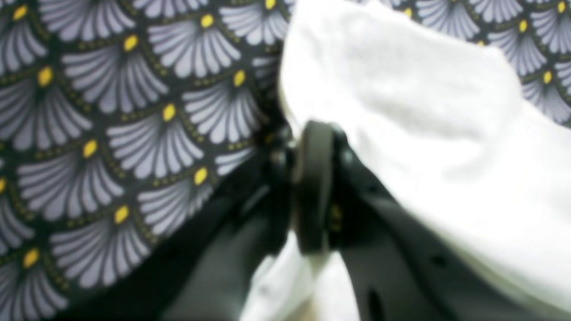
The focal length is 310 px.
Is point (461, 289) less than 2.2 centimetres away from where the picture was taken? Answer yes or no.

No

Compute the depth of point (187, 25) in camera coordinates. [cm] Just the number.

11.2

depth of point (387, 255)
[cm] Just the number.

6.9

Out of point (101, 76) and point (411, 273), which one is the farther away?

point (101, 76)

Does point (114, 300) lie beyond 7.7 centimetres of the camera? Answer yes or no.

No

How far off is point (142, 38) from whoever took this picture? [cm] Just the number.

11.0

Can you measure point (187, 25) to point (114, 300)? [cm] Just the number.

9.2

